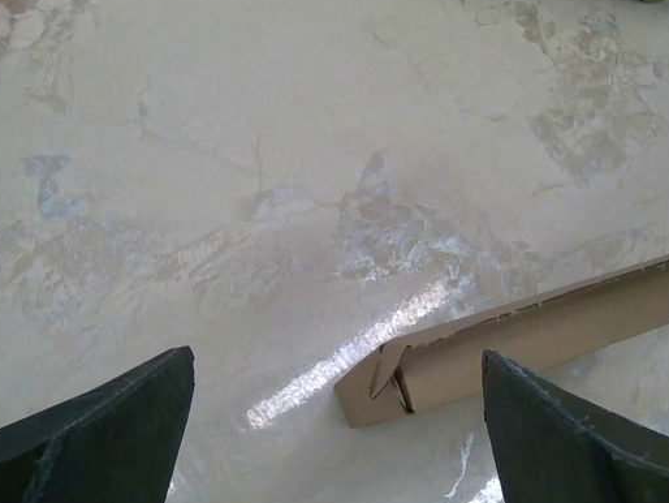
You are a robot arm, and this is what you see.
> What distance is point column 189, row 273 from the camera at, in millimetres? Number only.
358
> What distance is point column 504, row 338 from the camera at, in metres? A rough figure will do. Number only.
0.22
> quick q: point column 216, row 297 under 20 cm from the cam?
No.
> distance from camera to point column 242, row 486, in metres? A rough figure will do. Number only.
0.30
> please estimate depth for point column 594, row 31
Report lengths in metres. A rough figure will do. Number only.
0.52
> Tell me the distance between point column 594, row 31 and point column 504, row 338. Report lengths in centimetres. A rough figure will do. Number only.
45
